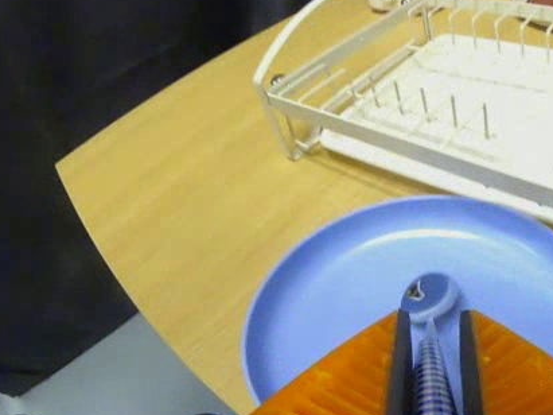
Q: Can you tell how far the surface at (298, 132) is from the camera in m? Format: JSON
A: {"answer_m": 0.425}
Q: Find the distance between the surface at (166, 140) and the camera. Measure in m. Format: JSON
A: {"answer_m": 0.544}
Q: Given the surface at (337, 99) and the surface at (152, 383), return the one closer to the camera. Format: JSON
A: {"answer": "surface at (337, 99)"}
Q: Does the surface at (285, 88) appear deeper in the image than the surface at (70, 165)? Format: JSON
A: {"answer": false}
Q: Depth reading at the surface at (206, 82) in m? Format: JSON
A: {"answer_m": 0.616}
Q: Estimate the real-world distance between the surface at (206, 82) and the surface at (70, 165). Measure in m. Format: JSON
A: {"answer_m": 0.255}
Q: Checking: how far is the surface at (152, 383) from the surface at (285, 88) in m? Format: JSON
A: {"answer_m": 1.135}
